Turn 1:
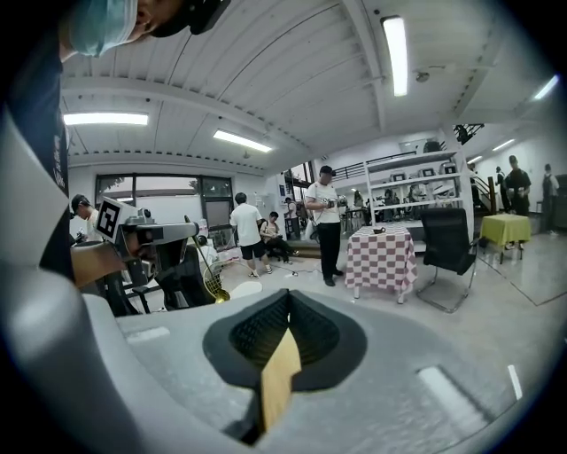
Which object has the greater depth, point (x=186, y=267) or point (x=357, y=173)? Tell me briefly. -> Point (x=357, y=173) is further away.
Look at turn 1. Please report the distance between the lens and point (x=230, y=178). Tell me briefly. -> I'd estimate 4.1 m.
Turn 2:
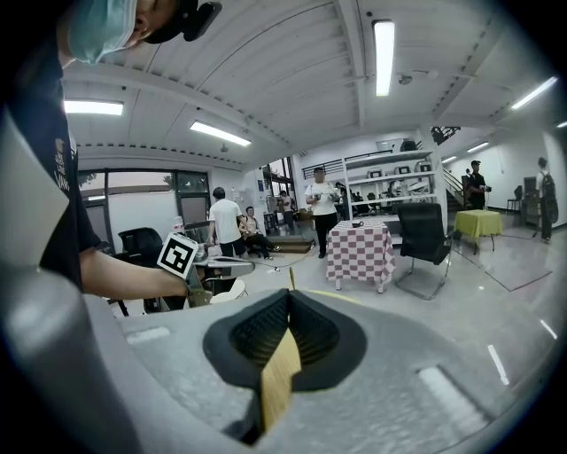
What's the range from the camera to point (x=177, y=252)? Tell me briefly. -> Close to 0.2 m.
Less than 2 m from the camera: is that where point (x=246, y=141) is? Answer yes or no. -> no
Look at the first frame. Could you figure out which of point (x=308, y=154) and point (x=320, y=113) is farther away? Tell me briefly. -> Point (x=308, y=154) lies farther out.
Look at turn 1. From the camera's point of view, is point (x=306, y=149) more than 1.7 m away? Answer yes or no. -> yes
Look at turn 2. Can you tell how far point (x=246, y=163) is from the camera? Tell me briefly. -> Looks like 4.4 m.
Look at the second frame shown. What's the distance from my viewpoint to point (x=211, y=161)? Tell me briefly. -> Close to 3.4 m.
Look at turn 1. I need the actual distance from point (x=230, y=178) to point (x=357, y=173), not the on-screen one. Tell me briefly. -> Around 7.2 m.
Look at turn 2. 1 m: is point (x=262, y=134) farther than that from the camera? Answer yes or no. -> yes
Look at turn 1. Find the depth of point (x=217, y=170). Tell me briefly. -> The camera is 3.5 m from point (x=217, y=170).
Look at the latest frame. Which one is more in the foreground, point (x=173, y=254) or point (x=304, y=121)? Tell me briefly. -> Point (x=173, y=254) is closest.
